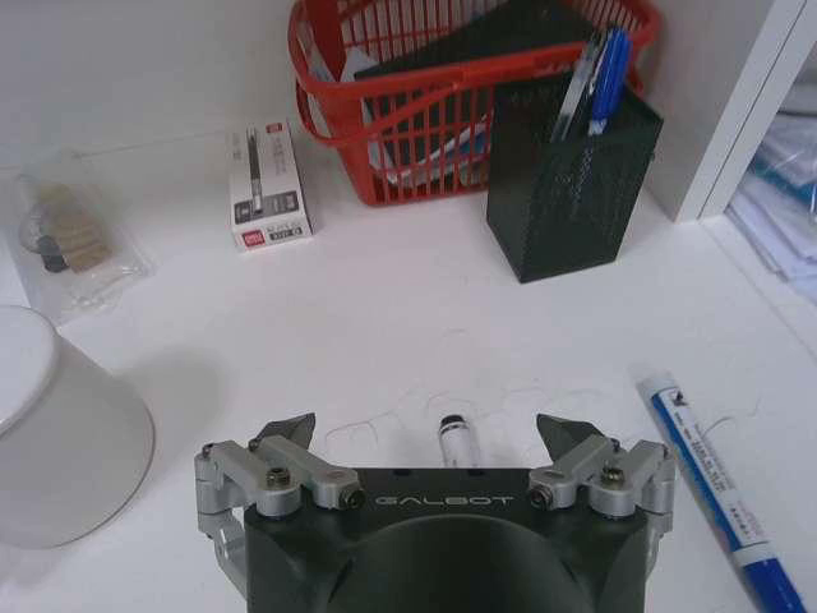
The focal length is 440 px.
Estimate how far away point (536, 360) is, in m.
0.270
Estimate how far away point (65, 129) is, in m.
0.411
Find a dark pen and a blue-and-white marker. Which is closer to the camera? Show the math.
Dark pen: pixel (455, 442), depth ≈ 24.2 cm
Blue-and-white marker: pixel (715, 491), depth ≈ 20.4 cm
Comparison: 20.4 < 24.2
Closer: blue-and-white marker
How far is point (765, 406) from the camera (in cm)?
24.2
